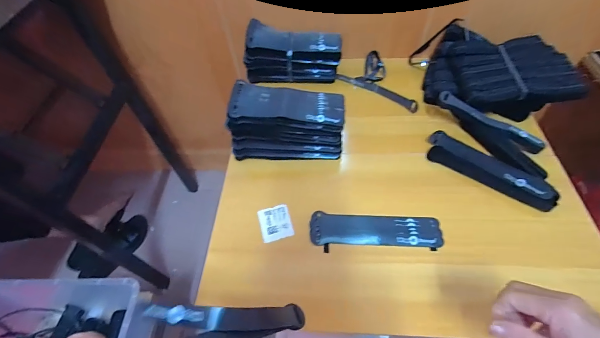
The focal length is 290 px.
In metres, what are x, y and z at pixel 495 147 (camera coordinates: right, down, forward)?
(0.354, -0.040, 0.532)

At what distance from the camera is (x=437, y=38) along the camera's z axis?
0.685m

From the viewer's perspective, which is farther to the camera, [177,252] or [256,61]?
[177,252]

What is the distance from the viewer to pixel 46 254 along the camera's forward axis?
1.327 metres

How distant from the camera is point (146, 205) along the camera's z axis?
1.153m

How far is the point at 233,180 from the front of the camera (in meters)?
0.526

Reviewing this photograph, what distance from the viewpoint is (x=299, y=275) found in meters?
0.439

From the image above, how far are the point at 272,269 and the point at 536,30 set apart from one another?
0.865 metres

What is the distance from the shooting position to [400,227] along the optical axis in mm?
463

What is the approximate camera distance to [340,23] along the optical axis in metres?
0.737

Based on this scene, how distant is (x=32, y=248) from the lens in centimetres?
124.4

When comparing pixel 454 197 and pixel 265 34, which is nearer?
pixel 454 197

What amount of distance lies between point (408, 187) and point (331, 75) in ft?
1.000

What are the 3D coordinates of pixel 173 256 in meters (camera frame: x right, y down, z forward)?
(-0.446, 0.308, 1.033)

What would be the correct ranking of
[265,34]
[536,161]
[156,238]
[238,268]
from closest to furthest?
[238,268], [536,161], [265,34], [156,238]

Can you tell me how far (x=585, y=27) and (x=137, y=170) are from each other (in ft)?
4.533

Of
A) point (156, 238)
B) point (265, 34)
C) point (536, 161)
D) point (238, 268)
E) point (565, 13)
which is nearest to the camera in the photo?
point (238, 268)

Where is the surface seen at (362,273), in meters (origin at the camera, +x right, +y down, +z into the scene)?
(0.091, 0.153, 0.428)

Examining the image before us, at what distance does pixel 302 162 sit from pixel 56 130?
506 mm

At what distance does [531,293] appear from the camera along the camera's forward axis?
0.896 ft

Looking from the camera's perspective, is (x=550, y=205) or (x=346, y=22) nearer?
(x=550, y=205)

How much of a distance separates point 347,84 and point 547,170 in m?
0.403

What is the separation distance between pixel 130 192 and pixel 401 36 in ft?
3.435
